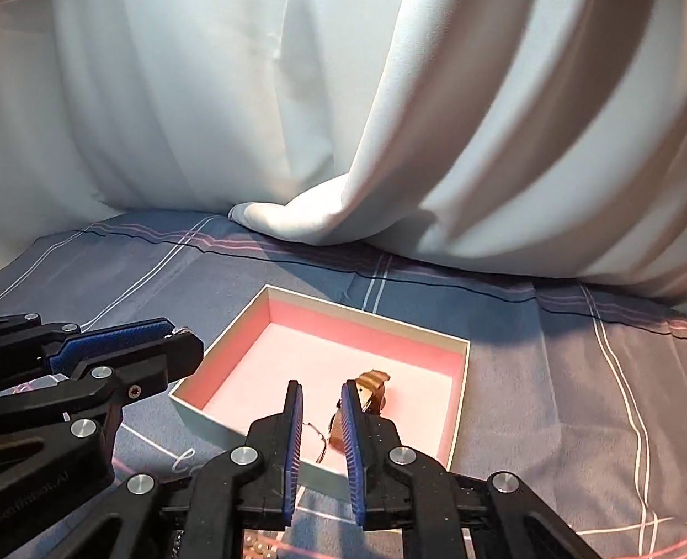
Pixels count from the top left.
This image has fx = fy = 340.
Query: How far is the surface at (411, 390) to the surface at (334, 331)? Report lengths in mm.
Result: 92
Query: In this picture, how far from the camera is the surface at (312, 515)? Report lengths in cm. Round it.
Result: 19
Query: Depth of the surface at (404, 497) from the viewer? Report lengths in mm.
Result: 66
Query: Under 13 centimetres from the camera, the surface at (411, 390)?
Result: no
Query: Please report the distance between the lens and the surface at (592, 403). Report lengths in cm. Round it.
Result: 25
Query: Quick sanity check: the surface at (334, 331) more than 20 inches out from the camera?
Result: no
